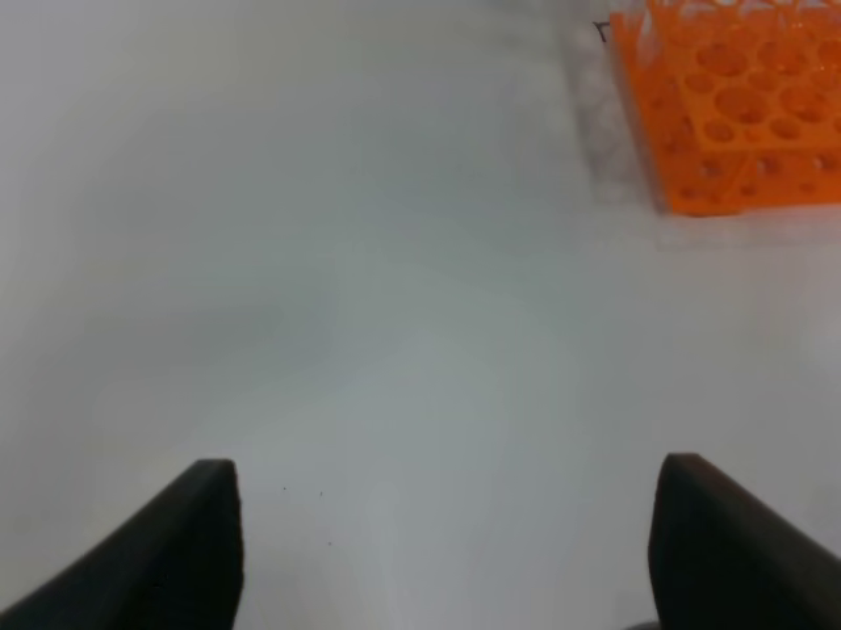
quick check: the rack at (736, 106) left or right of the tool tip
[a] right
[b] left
[a] right
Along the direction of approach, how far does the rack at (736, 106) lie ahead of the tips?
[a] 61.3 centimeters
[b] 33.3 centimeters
[b] 33.3 centimeters
